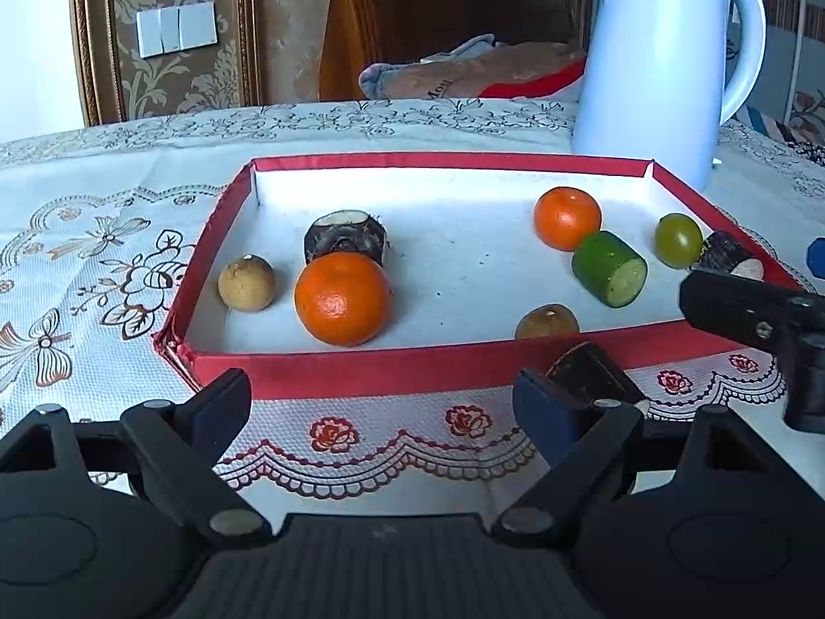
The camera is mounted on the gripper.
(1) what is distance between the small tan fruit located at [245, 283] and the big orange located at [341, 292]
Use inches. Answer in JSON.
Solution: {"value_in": 2.0}
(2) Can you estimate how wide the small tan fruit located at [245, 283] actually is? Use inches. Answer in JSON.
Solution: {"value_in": 1.1}
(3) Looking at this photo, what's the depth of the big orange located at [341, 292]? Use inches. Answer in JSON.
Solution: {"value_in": 8.1}
